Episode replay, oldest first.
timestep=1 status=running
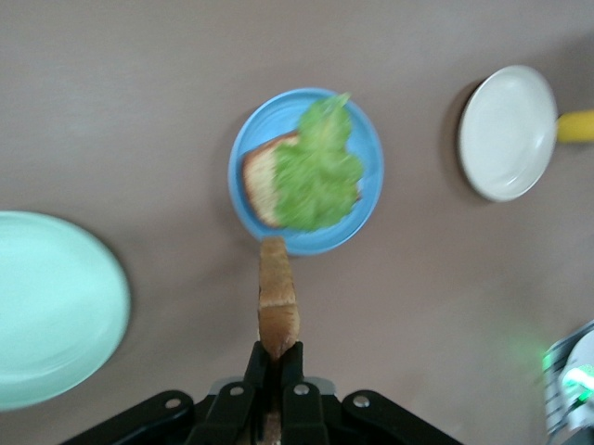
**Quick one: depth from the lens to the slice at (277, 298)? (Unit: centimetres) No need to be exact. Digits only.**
17

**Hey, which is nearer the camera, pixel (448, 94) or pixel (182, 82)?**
pixel (182, 82)

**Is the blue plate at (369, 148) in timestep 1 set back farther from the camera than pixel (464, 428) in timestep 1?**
no

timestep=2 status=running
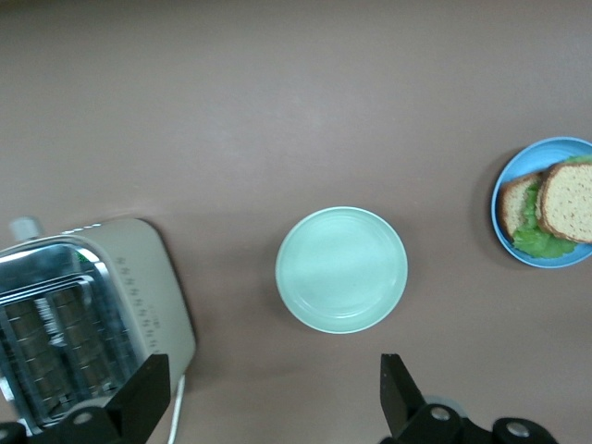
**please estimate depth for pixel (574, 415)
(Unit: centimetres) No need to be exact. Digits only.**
61

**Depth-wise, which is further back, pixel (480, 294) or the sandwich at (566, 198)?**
pixel (480, 294)

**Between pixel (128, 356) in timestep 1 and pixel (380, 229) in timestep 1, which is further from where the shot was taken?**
pixel (380, 229) in timestep 1

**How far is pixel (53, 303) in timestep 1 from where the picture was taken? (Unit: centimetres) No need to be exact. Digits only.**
38

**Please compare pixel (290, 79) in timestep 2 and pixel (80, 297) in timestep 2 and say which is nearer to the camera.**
pixel (80, 297) in timestep 2

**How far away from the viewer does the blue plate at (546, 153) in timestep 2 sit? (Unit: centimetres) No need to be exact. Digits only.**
54

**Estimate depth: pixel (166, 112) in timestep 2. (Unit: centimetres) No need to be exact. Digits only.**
52

